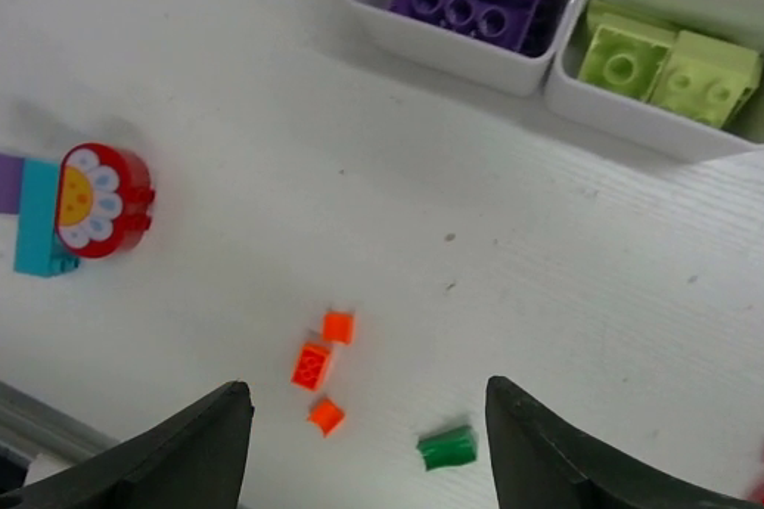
In the camera image, which side of the green brick at pixel <629, 52>, right or left, is the one nearer the gripper? left
Filling the blank in 'the purple brick at pixel <459, 0> is to the ___ of the green brick at pixel <629, 52>', which word makes it true, right or left? left
